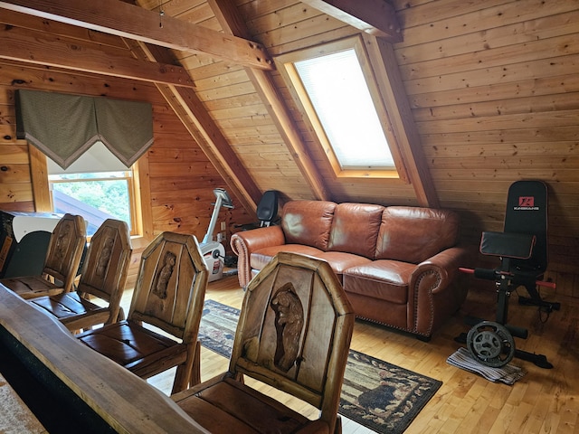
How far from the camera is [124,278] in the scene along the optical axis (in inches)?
83.5

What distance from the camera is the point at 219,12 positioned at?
3111 millimetres

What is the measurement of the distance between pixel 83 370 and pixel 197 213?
14.1 feet

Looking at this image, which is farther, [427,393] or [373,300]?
[373,300]

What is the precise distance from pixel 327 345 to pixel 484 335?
189 cm

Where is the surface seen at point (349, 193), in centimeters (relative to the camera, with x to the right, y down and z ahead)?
(66, -25, 445)

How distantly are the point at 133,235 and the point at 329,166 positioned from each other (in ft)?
7.69

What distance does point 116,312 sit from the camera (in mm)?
2129

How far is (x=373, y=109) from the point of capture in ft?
11.6

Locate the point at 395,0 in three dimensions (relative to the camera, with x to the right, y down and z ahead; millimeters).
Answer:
(656, -1337, 2512)

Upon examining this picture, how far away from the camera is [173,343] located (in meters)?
1.82

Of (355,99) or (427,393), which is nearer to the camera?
(427,393)

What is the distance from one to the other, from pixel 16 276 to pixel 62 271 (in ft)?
3.85

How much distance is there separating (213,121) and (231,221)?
1477mm

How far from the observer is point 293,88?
11.5 feet

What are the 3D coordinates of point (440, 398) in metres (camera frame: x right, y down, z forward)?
(0.89, 1.07, 2.39)

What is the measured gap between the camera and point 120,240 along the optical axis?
7.25 feet

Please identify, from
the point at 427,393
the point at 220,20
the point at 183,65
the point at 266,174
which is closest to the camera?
the point at 427,393

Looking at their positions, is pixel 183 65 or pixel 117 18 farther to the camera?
pixel 183 65

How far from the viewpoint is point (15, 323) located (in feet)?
3.77

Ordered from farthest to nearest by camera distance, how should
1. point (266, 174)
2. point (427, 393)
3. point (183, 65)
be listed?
point (266, 174), point (183, 65), point (427, 393)

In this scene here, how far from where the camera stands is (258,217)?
500cm

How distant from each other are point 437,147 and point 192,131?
9.29ft
